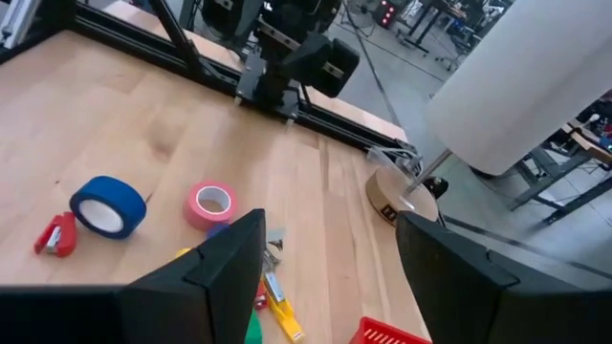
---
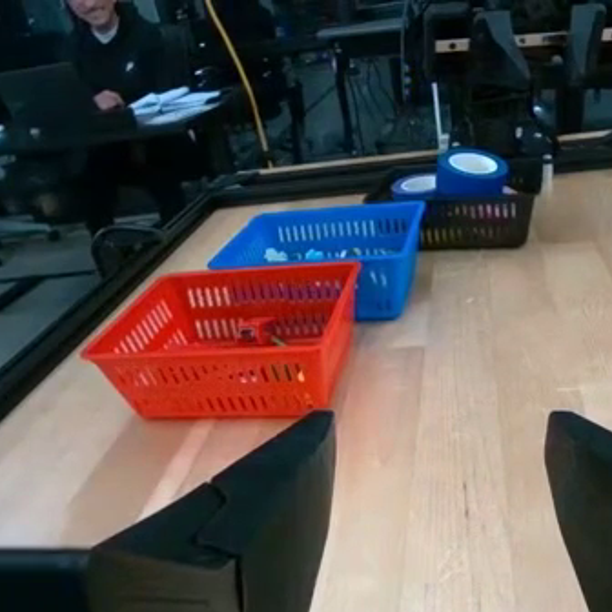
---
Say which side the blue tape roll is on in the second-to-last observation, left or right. left
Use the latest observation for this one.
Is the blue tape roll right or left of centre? right
